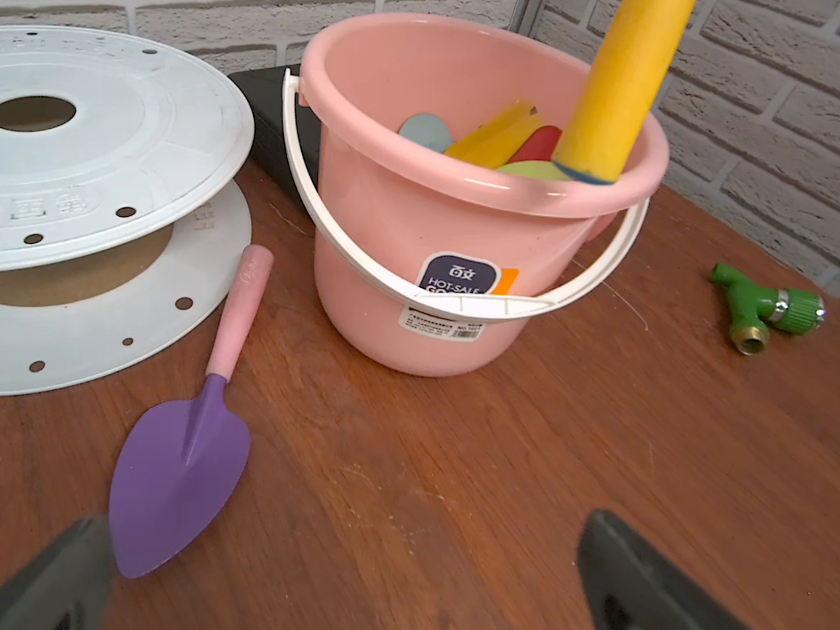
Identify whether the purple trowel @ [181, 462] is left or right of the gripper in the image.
Left.

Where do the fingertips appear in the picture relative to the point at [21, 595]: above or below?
The fingertips appear above the point at [21, 595] in the picture.

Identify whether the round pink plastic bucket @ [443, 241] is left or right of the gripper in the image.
Right.

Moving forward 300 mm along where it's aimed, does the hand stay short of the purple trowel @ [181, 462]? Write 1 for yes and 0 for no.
0

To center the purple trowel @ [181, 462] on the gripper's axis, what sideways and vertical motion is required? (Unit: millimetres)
The alignment correction needed for the purple trowel @ [181, 462] in the gripper frame is 96 mm to the left and 141 mm down.

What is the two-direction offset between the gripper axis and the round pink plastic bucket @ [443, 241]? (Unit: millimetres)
Go 49 mm to the right and 21 mm down.

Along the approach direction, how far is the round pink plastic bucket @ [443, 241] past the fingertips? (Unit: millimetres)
Close to 166 mm.

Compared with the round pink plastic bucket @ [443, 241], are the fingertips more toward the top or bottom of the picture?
The fingertips are nearer the bottom of the picture than the round pink plastic bucket @ [443, 241].

